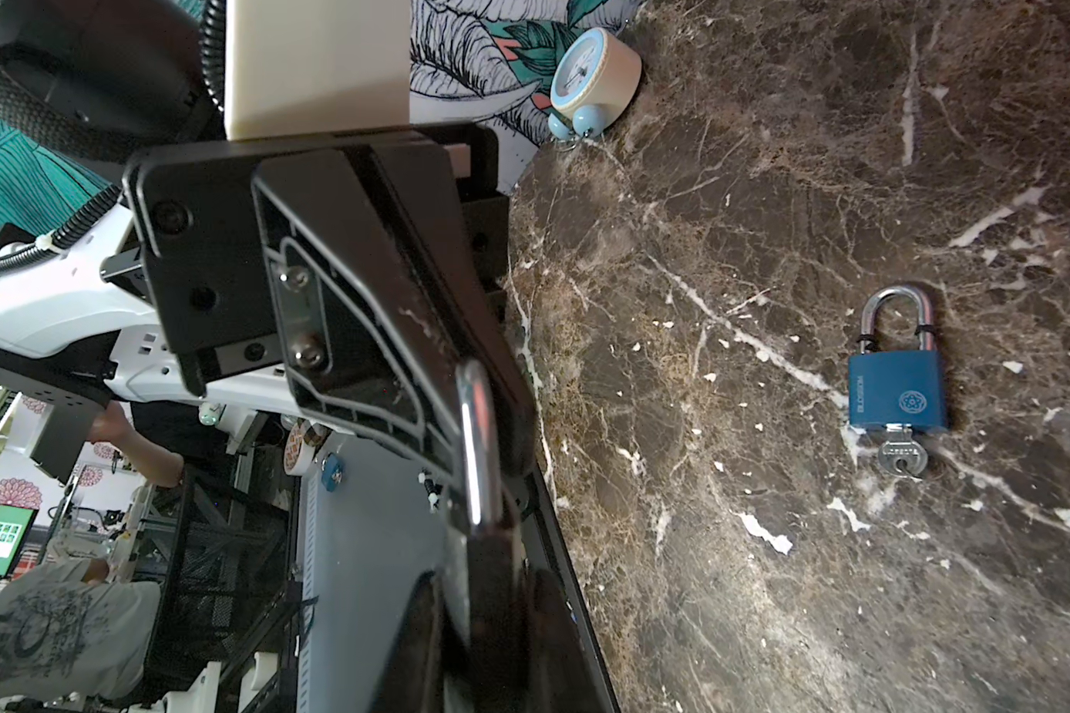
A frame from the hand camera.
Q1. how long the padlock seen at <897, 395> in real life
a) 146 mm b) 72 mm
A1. b

